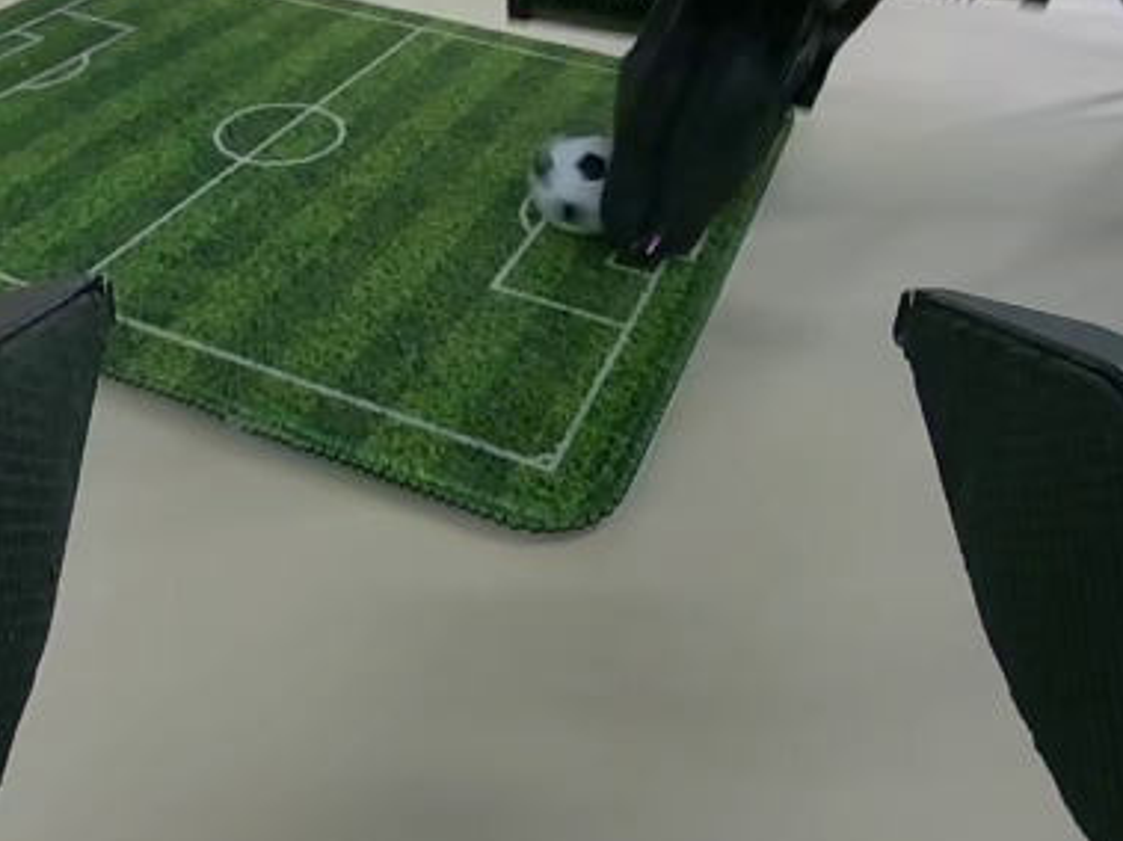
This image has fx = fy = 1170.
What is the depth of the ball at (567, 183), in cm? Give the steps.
Actual size ≈ 2.2 cm
Edge pixels: (561, 229), (574, 138)
Size in pixels = sqrt((574 - 561)^2 + (229 - 138)^2) = 92 px
Distance from the camera = focal length * actual size / size in pixels = 1170 * 2.2 / 92 = 28.0 cm
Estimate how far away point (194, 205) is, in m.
0.267
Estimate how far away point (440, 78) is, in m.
0.331
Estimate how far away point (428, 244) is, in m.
0.256
